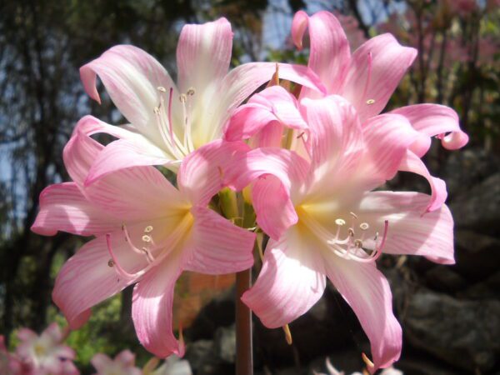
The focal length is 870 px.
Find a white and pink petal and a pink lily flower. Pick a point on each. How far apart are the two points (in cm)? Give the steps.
White and pink petal: at (368, 305), depth: about 35.9 cm
Pink lily flower: at (338, 221), depth: about 37.7 cm
Difference in the image plane: about 3.6 cm
Depth difference = 37.7 - 35.9 = 1.8 cm
Straight-line distance = sqrt(difference in the image plane^2 + depth difference^2) = sqrt(3.6^2 + 1.8^2) = 4.0 cm
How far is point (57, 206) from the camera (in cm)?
37.9
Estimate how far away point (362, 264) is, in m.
0.371
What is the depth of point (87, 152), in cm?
37.3
